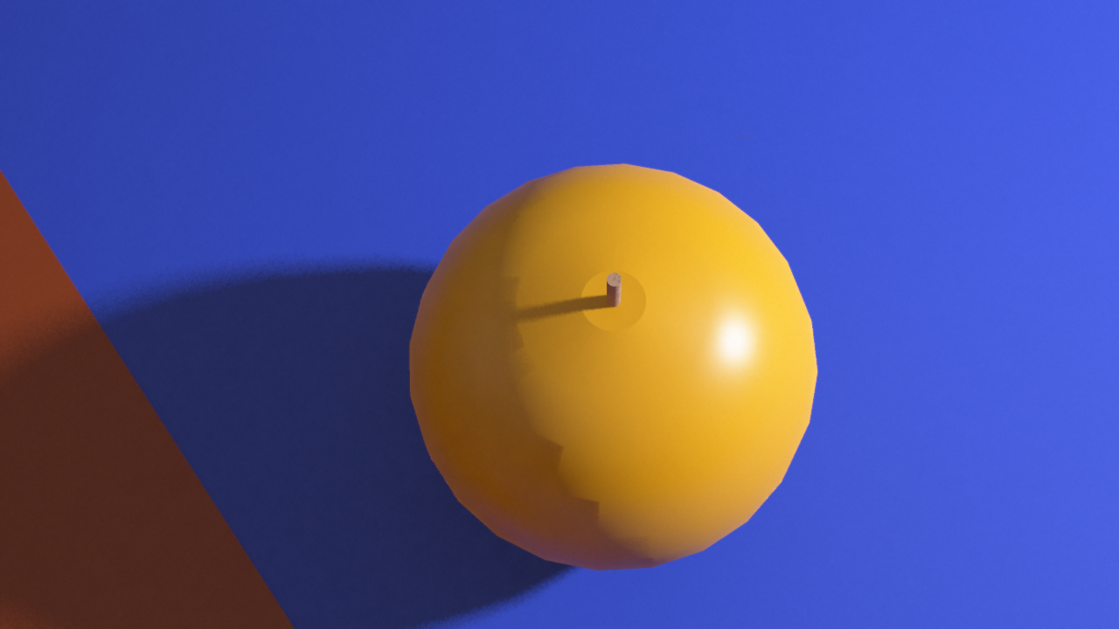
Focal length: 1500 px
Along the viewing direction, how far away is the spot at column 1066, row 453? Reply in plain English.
Roughly 33.0 cm.
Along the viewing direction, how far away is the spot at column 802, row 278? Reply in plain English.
Roughly 34.6 cm.
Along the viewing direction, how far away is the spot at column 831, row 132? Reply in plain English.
Roughly 35.9 cm.
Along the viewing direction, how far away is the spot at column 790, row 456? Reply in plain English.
Roughly 28.6 cm.
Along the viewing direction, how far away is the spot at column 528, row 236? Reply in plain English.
Roughly 27.6 cm.
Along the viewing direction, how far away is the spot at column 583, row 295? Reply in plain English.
Roughly 26.6 cm.
